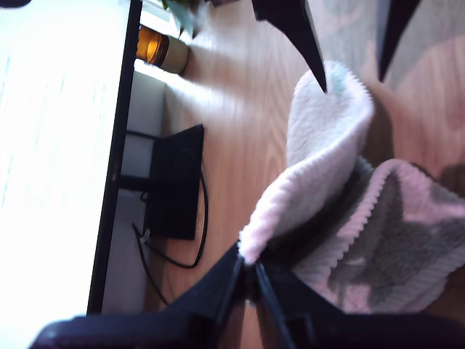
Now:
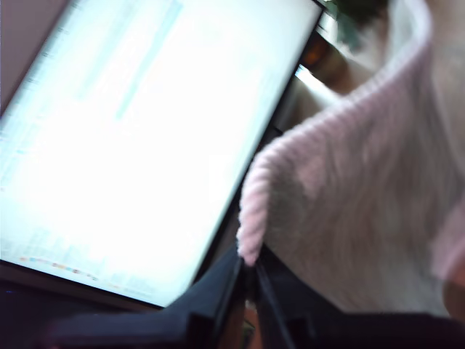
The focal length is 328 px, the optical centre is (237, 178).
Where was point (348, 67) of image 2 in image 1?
[192, 53]
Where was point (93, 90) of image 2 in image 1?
out of view
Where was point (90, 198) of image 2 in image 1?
out of view
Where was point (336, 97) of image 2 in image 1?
[194, 86]
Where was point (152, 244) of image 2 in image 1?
[14, 314]
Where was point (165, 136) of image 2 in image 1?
out of view
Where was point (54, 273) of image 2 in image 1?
out of view
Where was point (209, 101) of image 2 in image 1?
[29, 133]
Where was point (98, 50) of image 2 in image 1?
out of view
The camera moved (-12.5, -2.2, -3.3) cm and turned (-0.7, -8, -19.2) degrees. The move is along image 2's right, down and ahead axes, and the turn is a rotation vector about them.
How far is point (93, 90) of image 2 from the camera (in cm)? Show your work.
In image 1: out of view, so can't triangulate
Depth by eye ≈ 40.8 cm
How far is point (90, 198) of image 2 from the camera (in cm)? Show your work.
In image 1: out of view, so can't triangulate
Depth by eye ≈ 41.5 cm
